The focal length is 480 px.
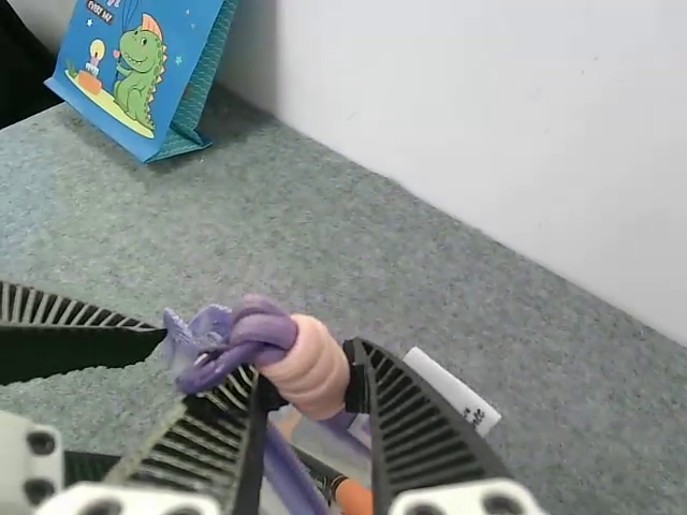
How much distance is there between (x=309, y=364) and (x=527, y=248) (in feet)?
1.343

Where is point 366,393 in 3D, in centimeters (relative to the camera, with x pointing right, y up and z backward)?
(0.3, -3.1, -10.9)

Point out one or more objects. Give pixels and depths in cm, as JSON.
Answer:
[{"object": "blue dinosaur paper bag", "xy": [139, 64], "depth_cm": 50.2}]

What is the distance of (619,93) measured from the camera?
35.0cm

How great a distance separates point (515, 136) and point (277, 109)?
0.982 ft

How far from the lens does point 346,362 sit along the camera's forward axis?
114 millimetres

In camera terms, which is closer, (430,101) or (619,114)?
(619,114)

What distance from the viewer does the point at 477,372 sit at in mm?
390

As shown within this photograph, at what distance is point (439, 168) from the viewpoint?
0.487 m

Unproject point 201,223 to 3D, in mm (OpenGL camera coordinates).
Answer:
(-150, 34, -475)

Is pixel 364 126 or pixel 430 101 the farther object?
pixel 364 126

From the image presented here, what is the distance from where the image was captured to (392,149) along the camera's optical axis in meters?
0.512

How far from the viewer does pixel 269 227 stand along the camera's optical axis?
47.7cm

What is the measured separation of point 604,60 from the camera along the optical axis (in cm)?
34.4

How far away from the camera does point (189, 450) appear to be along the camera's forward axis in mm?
88

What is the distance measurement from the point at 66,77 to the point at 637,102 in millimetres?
576

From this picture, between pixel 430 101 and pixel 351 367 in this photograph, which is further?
pixel 430 101

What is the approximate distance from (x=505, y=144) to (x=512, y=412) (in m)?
0.226
